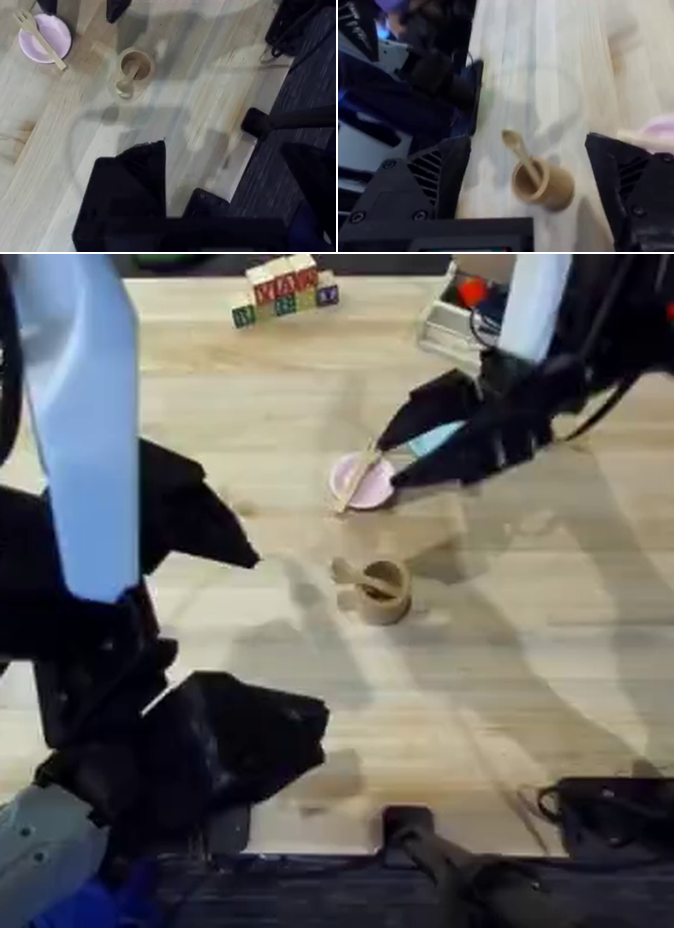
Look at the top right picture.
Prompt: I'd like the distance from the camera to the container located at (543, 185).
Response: About 294 mm

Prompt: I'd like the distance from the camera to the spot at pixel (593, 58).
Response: About 382 mm

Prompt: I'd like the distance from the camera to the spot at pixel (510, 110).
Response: About 470 mm

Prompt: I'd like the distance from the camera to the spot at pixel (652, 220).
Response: About 105 mm

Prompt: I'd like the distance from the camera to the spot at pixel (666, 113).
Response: About 280 mm

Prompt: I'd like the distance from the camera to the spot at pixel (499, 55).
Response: About 565 mm

